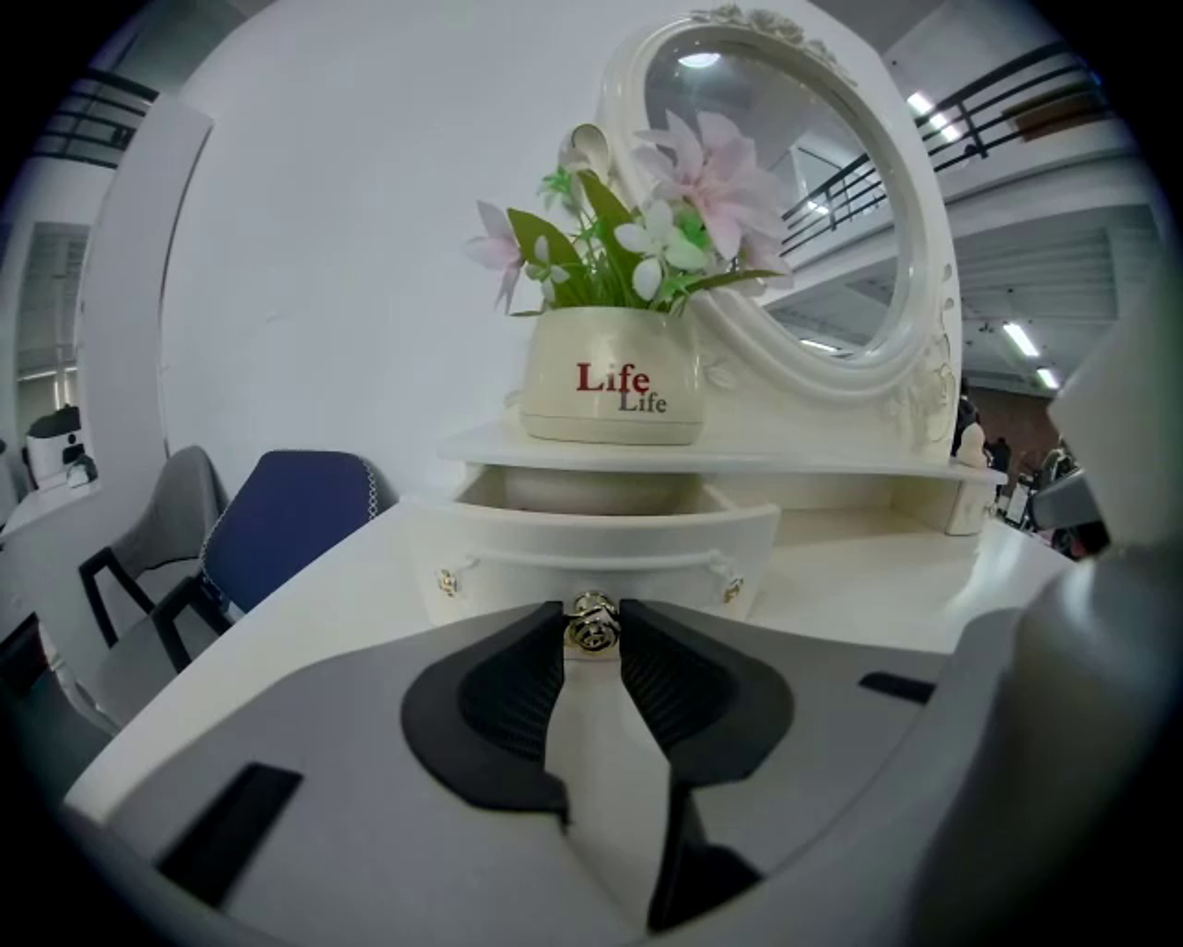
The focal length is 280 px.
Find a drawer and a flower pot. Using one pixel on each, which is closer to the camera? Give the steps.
Drawer: pixel (483, 553), depth ≈ 10.4 cm
Flower pot: pixel (610, 376), depth ≈ 14.2 cm
Compare the depths: 10.4 < 14.2
Answer: drawer
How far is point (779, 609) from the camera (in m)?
0.15
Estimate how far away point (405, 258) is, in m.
0.24
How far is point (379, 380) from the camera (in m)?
0.29
